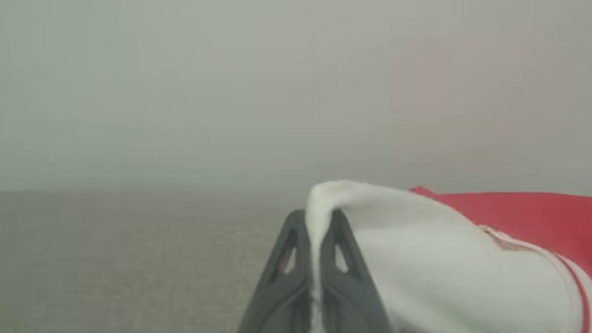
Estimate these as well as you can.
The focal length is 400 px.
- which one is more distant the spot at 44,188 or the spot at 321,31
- Farther: the spot at 44,188
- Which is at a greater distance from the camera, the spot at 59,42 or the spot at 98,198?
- The spot at 59,42 sits farther back.
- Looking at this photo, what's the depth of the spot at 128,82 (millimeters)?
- The depth is 482 mm.
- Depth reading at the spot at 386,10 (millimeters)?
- The depth is 424 mm.
